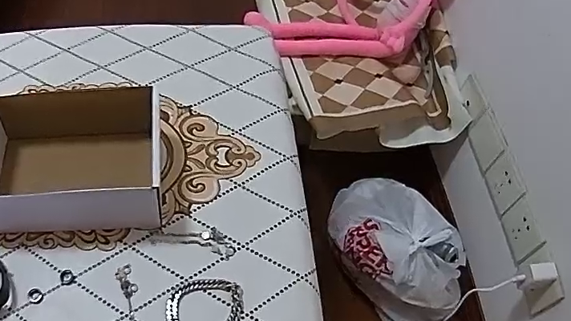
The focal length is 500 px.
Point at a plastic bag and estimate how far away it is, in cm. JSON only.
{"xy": [396, 255], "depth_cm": 77.1}
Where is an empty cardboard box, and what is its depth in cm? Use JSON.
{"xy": [67, 159], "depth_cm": 49.2}
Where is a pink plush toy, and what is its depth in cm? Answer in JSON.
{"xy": [406, 25], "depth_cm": 82.7}
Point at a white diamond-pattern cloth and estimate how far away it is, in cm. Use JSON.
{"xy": [240, 143], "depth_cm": 52.7}
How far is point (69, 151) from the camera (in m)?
0.50
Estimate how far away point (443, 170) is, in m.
0.97
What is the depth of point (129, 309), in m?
0.42
